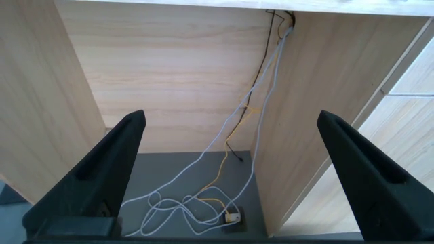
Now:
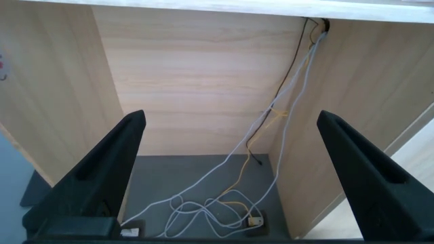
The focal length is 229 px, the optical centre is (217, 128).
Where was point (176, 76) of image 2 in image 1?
[148, 73]
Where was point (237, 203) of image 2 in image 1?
[214, 200]
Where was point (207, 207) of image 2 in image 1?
[184, 203]
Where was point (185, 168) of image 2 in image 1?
[165, 165]
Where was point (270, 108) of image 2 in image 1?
[244, 104]
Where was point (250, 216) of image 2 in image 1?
[227, 212]
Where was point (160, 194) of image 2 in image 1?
[139, 191]
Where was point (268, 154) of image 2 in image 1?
[249, 151]
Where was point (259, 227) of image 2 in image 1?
[236, 223]
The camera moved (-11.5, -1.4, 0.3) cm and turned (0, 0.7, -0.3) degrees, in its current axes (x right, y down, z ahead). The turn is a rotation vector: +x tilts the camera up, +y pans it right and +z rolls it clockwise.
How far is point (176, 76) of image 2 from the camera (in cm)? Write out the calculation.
Match in image 1: (148, 73)
Lens distortion: small
Corrected for the turn = (148, 73) rotated by (0, -0.7, 0.3) degrees = (145, 72)
Shift in x = 145 - 176 = -31 px
Pixels from centre = 145 - 217 = -72 px
Depth = (focal length * move right - pixels from centre * move ahead) / shift = (229 * (-11.5) - (-72) * 0.3) / (-31) = (-2633.5 - (-21.6)) / (-31) = -2611.9 / (-31) = 84.3 cm
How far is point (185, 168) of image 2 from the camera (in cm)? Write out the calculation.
Match in image 1: (165, 165)
Lens distortion: small
Corrected for the turn = (165, 165) rotated by (0, -0.7, 0.3) degrees = (162, 165)
Shift in x = 162 - 185 = -23 px
Pixels from centre = 162 - 217 = -55 px
Depth = (focal length * move right - pixels from centre * move ahead) / shift = (229 * (-11.5) - (-55) * 0.3) / (-23) = (-2633.5 - (-16.5)) / (-23) = -2617 / (-23) = 113.8 cm
